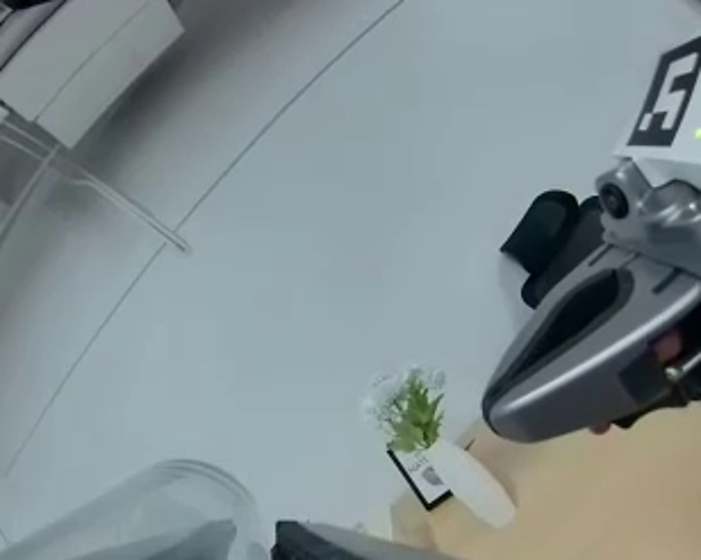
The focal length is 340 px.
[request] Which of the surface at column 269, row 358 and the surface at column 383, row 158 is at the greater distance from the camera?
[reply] The surface at column 383, row 158.
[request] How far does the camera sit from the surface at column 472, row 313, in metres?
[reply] About 1.16 metres.
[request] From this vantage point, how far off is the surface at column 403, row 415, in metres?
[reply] About 0.55 metres.
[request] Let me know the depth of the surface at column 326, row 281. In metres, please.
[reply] About 1.20 metres.
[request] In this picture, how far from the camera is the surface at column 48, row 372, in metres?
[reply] About 1.08 metres.
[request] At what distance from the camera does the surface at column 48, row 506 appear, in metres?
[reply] About 0.91 metres.
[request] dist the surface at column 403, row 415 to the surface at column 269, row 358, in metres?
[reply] About 0.68 metres.
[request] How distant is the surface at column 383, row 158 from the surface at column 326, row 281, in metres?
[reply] About 0.51 metres.
